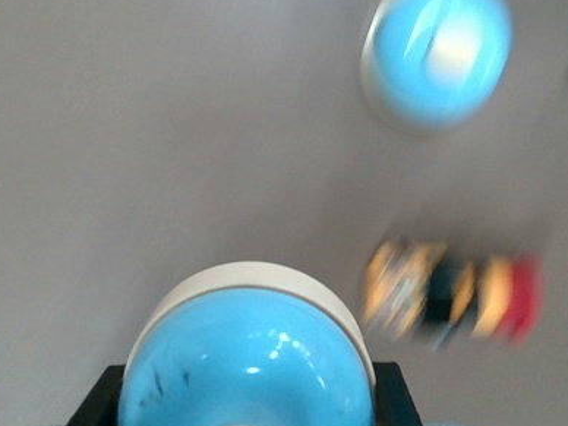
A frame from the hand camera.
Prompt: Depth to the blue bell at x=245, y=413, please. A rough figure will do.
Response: 120 millimeters

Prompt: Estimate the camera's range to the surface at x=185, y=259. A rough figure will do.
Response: 293 millimeters

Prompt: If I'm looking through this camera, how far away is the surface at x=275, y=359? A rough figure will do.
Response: 122 millimeters

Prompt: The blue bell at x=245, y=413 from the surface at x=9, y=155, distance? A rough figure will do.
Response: 215 millimeters

